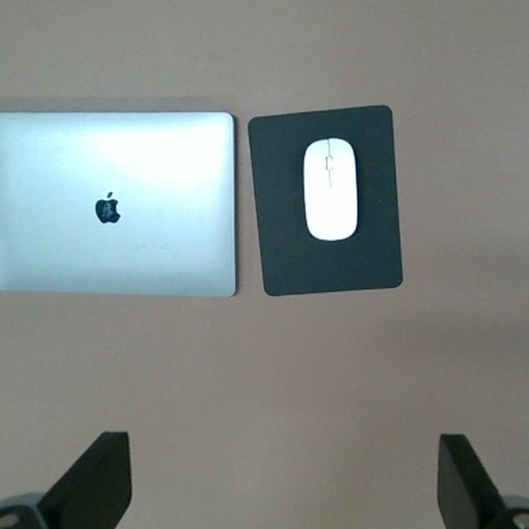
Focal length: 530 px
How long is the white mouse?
11.4 centimeters
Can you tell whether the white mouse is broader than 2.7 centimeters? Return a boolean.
true
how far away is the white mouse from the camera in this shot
59.0 centimeters
